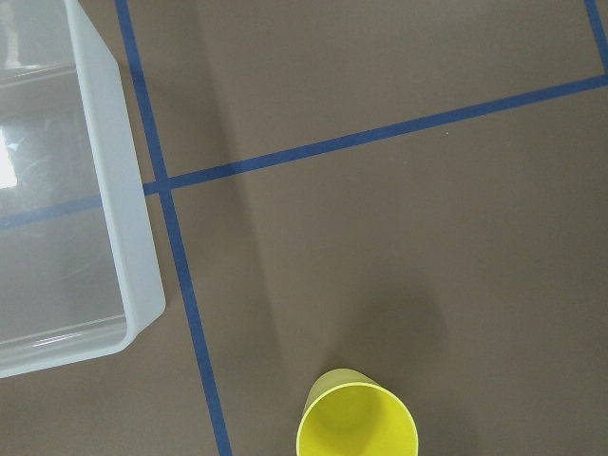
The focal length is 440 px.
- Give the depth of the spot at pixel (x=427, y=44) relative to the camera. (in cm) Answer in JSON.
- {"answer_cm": 38.2}
